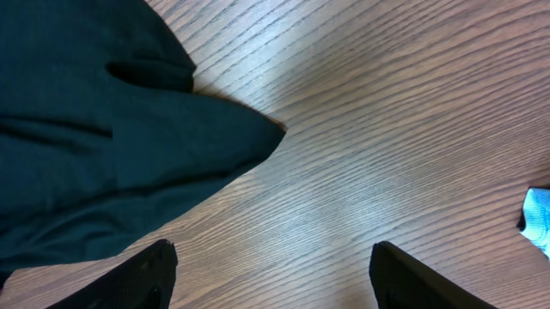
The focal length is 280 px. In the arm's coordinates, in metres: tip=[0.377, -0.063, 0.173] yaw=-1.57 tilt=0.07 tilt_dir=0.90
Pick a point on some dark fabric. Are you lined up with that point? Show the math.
Dark fabric: pixel (123, 147)
Spot straight below the gripper: (284, 118)
Offset right in the image: about -0.165 m
Offset up in the image: about -0.034 m
Image right, in the arm's axes = (cos(yaw), sin(yaw)) = (cos(-1.57), sin(-1.57)) = (0.001, -1.000)
Image up, in the arm's axes = (-sin(yaw), cos(yaw)) = (1.000, 0.001)
Move = offset right * image right + offset up * image up = -0.165 * (0.001, -1.000) + (-0.034) * (1.000, 0.001) = (-0.034, 0.165) m
New position = tip + move = (0.377, -0.063) + (-0.034, 0.165) = (0.343, 0.102) m
Length of the move = sqrt((-0.034)^2 + 0.165^2) = 0.168 m
Lined up (within 0.02 m)? 0.168 >= 0.02, so no
